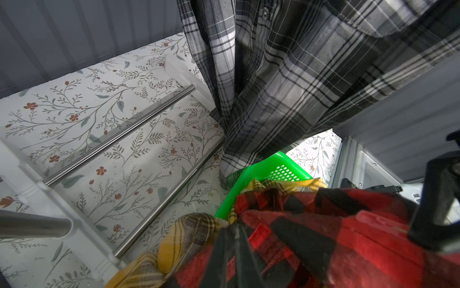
In the plane at right angles to the fingers, the tool must move to align with the grey-black-white plaid shirt seen at (297,62) by 79 millimetres right and 82 millimetres up.
The axial distance from the jaws to the grey-black-white plaid shirt seen at (297,62) is 144 millimetres.
